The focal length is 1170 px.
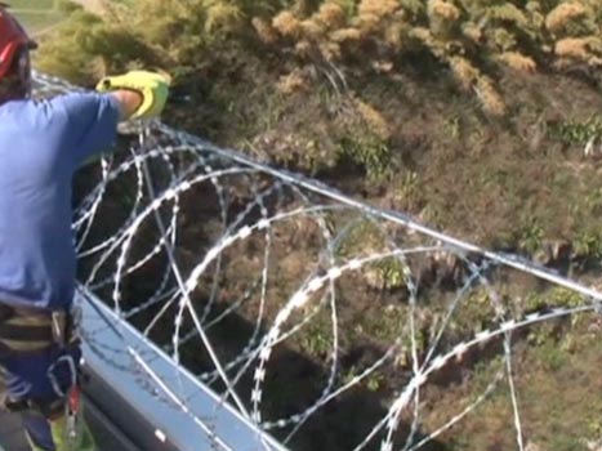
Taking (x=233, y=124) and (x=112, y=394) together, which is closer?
(x=112, y=394)

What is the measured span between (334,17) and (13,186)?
24.6ft

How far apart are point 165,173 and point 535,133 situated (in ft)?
10.8

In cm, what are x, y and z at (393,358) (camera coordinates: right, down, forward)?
(68, 98, 860)

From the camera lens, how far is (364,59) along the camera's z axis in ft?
32.8

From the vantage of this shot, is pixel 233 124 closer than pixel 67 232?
No

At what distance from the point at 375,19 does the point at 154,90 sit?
7174mm

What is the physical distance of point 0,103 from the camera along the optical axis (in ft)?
7.35

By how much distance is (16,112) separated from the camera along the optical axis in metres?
2.20

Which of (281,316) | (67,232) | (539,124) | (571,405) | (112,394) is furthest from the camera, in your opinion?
(539,124)

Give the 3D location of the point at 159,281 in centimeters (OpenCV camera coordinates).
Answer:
(-109, 43, 902)

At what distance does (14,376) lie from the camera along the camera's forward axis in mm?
2430

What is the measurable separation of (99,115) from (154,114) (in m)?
0.32

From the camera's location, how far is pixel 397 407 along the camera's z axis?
2.71 m

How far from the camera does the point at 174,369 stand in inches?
145

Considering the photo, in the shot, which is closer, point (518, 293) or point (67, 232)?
point (67, 232)

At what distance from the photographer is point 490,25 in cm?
1020

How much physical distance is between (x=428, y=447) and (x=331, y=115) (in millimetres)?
2789

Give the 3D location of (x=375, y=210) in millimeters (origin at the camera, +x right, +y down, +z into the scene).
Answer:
(184, -37, 2899)

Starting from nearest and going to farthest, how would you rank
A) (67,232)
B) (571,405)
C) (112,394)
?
(67,232)
(112,394)
(571,405)

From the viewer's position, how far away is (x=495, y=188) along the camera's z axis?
987cm

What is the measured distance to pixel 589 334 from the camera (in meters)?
9.22

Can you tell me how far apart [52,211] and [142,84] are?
1.42ft
